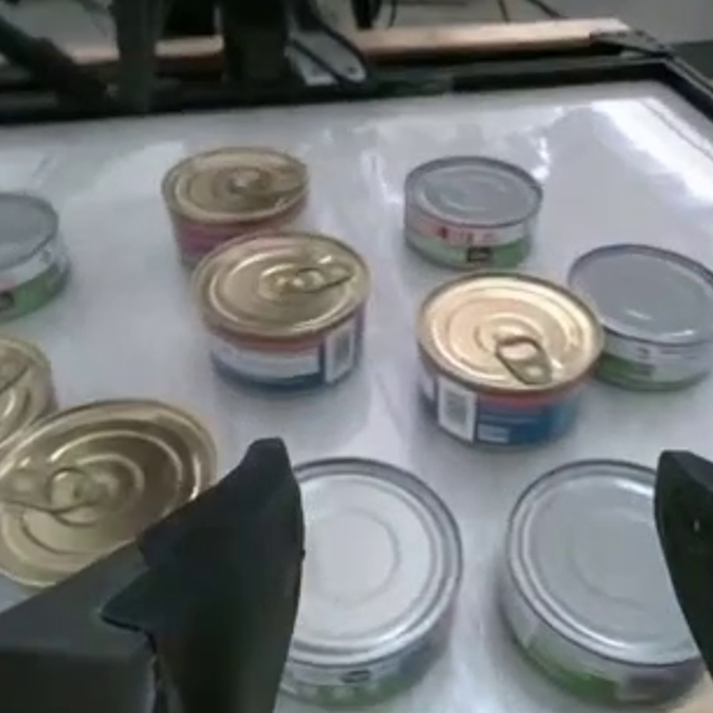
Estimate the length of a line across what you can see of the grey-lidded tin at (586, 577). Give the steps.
Actual span: about 8.4 cm
Edge pixels: (560, 468), (616, 699)
Apparent span = sqrt((616 - 560)^2 + (699 - 468)^2) = 238 px
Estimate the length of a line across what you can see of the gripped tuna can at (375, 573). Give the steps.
Actual span: about 8.5 cm
Edge pixels: (367, 703), (383, 465)
Apparent span = sqrt((383 - 367)^2 + (703 - 465)^2) = 239 px
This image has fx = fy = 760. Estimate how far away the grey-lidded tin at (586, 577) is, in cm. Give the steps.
Depth = focal length * actual span / apparent span = 760 * 8.4 / 238 = 26.8 cm
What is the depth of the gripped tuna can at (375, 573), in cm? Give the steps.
Depth = focal length * actual span / apparent span = 760 * 8.5 / 239 = 27.0 cm
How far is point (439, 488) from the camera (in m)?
0.33
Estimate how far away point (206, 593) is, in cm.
6.9
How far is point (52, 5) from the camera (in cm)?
80.5
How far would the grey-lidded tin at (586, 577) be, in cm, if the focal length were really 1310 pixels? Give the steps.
Depth = focal length * actual span / apparent span = 1310 * 8.4 / 238 = 46.2 cm
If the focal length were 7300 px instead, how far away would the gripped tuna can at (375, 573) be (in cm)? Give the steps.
Depth = focal length * actual span / apparent span = 7300 * 8.5 / 239 = 259.6 cm
